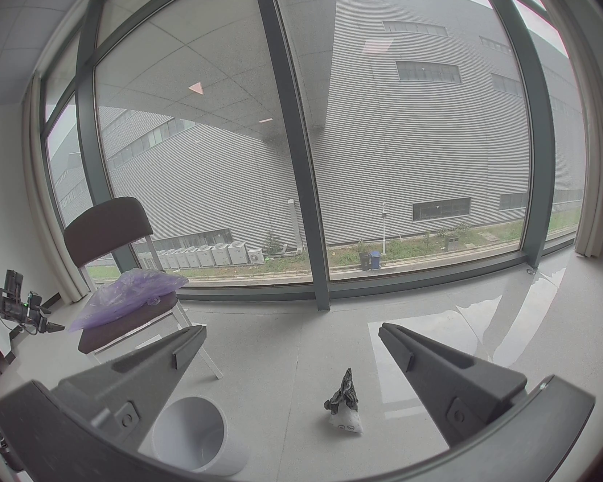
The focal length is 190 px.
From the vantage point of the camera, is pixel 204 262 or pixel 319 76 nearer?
pixel 319 76

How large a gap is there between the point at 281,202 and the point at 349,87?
2.016 feet

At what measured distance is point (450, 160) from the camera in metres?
0.709

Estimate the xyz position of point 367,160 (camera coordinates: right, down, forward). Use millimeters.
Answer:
(297, -355, 776)

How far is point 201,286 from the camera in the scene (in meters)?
1.232

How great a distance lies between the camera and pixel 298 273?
1084 mm

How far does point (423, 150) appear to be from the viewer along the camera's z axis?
716mm

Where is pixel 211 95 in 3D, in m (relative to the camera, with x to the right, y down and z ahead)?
(-0.418, -0.689, 0.688)

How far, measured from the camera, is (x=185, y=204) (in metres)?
0.988

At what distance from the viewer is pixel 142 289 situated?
0.500 meters

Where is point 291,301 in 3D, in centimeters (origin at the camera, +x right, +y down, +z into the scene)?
(-5.5, 35.2, 106.6)

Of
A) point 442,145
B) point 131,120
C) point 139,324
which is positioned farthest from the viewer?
point 131,120

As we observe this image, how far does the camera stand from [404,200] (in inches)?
32.61

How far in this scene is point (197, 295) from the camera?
3.845 ft

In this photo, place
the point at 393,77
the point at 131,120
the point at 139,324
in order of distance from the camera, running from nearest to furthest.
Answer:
the point at 139,324 < the point at 393,77 < the point at 131,120

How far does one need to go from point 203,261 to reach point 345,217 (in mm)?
918

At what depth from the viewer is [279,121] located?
0.767 meters

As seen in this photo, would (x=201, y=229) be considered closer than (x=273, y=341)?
No

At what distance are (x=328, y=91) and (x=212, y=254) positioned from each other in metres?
1.081

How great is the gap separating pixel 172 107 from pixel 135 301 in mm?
936

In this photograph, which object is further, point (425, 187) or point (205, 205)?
point (205, 205)

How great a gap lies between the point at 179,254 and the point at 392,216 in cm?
132.7

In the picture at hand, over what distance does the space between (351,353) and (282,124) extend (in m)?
1.039
